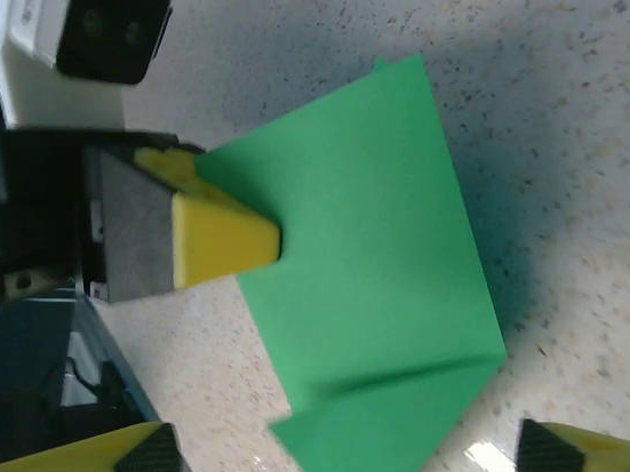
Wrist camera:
Relative to where the gripper currently aims, the paper near (x=364, y=253) lies 1 cm right and 1 cm up.
The approach-axis offset between the TCP and the paper near (x=364, y=253) is 8 cm.
